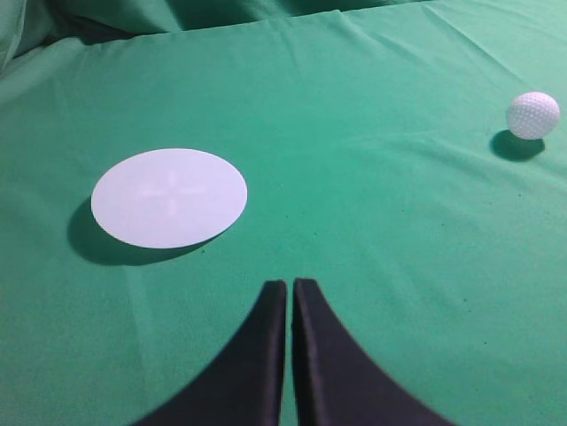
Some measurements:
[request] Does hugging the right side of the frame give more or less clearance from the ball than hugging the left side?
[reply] less
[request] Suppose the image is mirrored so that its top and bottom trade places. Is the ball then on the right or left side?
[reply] right
